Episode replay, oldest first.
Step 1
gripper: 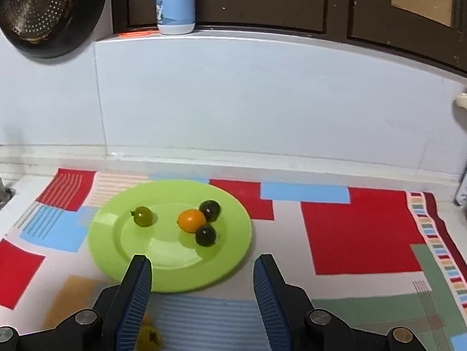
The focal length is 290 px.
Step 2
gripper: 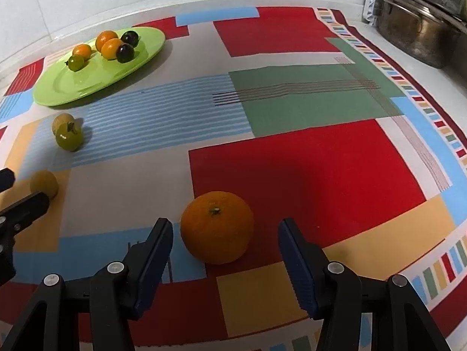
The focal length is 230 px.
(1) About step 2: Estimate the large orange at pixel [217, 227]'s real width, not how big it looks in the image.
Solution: In reality, the large orange at pixel [217, 227] is 3.9cm wide.
